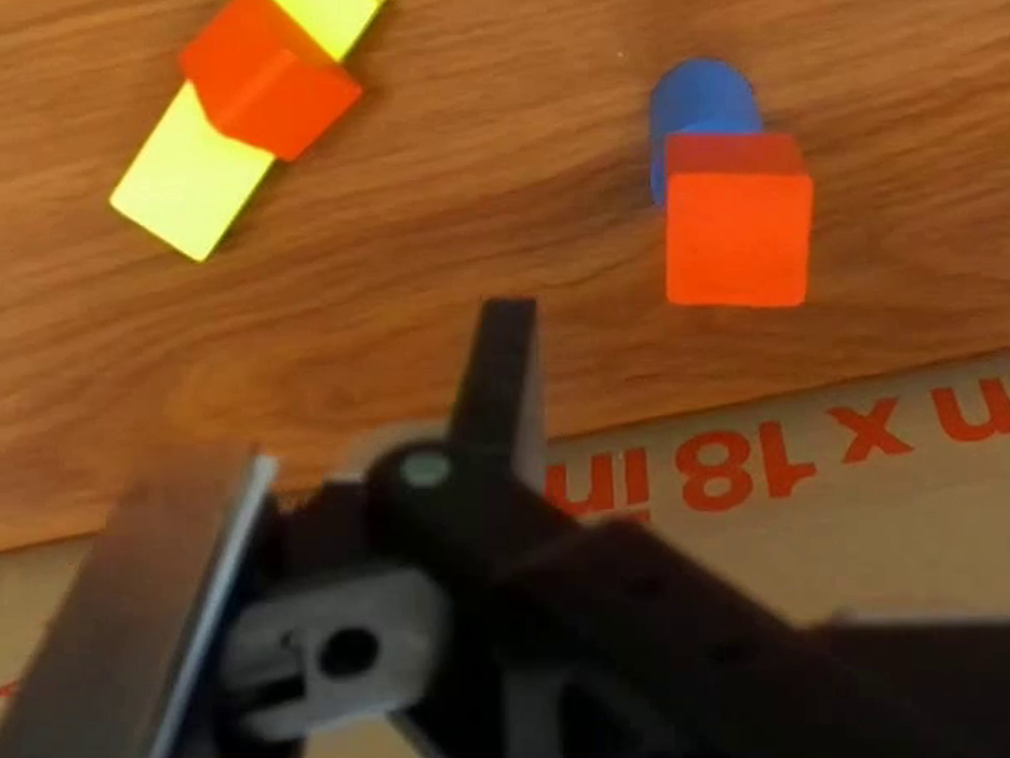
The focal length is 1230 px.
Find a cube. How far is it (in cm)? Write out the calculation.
Position in the image: (741, 185)
Opposite edges: (739, 135), (739, 305)
Size in the image = 305 − 135 = 170 px
Actual size ≈ 3.5 cm
Distance from the camera = focal length × actual size / size in the image = 1230 × 3.5 / 170 = 25.3 cm
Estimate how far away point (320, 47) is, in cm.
30.8
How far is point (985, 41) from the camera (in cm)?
32.1
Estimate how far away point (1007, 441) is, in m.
0.337
